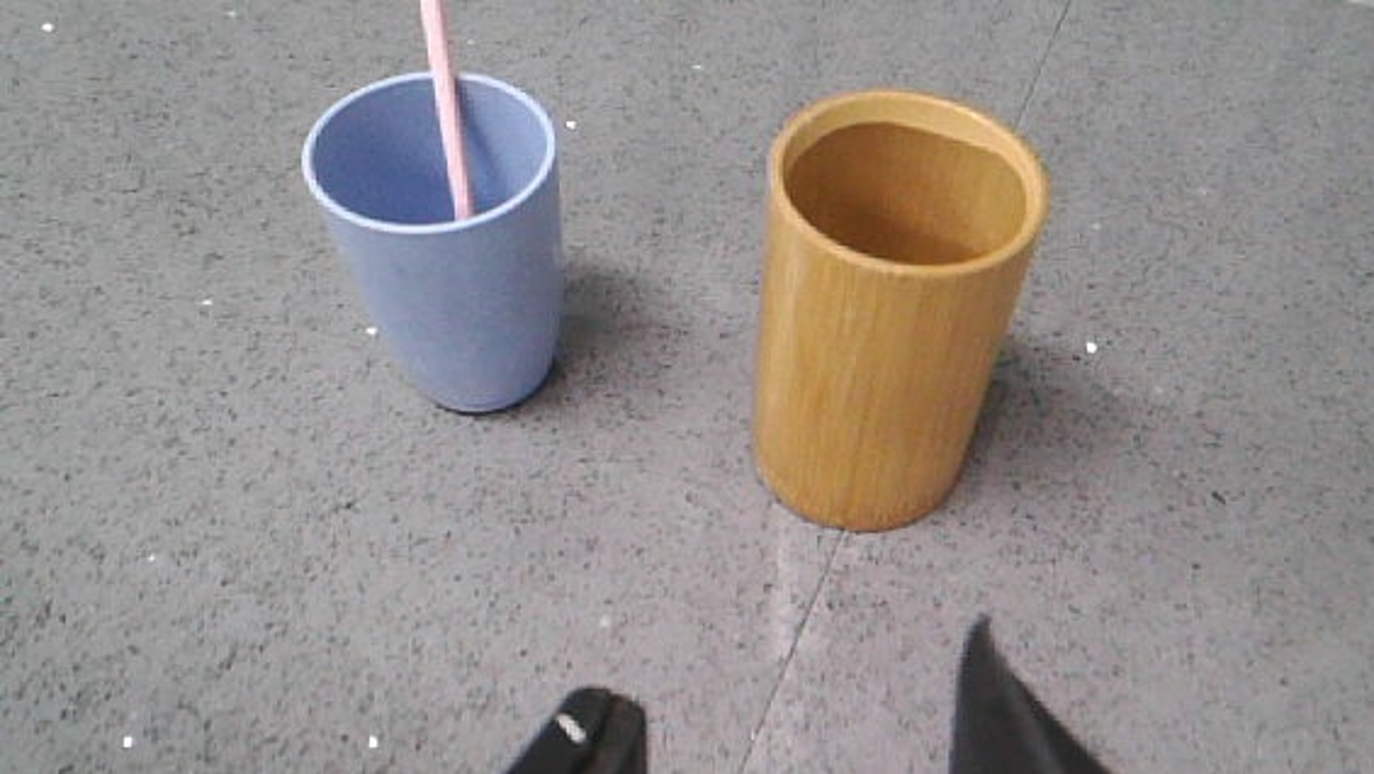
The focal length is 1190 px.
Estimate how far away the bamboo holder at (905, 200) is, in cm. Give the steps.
True size ≈ 14.6 cm
Opposite edges: (887, 526), (913, 94)
Size in pixels = √((913 - 887)² + (526 - 94)²) = 433 px
Distance = focal length × true size / size in pixels = 1190 × 14.6 / 433 = 40.1 cm
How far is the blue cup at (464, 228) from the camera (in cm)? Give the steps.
True size ≈ 11.7 cm
Opposite edges: (393, 78), (539, 386)
Size in pixels = √((539 - 393)² + (386 - 78)²) = 341 px
Distance = focal length × true size / size in pixels = 1190 × 11.7 / 341 = 40.8 cm
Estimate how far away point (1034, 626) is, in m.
0.407
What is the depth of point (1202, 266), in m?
0.521
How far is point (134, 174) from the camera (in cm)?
52.4
